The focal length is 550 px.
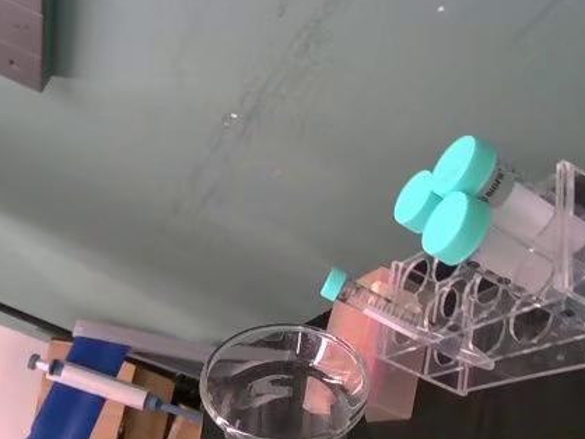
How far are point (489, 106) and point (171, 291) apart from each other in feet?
3.56

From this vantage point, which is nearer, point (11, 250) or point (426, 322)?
point (426, 322)

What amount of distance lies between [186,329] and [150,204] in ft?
2.55

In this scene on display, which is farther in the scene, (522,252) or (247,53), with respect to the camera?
(247,53)

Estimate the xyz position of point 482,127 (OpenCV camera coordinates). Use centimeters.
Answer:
(24.7, -12.0, 74.9)

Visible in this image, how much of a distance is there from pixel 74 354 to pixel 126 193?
21.09 inches

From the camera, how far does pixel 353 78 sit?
729 millimetres

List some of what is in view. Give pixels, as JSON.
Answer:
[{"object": "glass", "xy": [282, 411]}]

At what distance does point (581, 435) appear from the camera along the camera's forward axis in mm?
304

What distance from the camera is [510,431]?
1.136 feet

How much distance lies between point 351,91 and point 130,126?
40.2cm

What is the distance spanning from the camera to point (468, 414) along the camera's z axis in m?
0.39

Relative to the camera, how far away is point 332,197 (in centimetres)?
96.3

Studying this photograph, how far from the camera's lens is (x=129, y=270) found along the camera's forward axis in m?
1.50

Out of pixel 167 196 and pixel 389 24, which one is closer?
pixel 389 24

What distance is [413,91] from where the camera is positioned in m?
0.72

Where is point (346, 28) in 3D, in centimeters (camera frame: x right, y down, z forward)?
(6.3, -22.7, 66.5)

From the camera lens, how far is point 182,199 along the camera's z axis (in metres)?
1.09
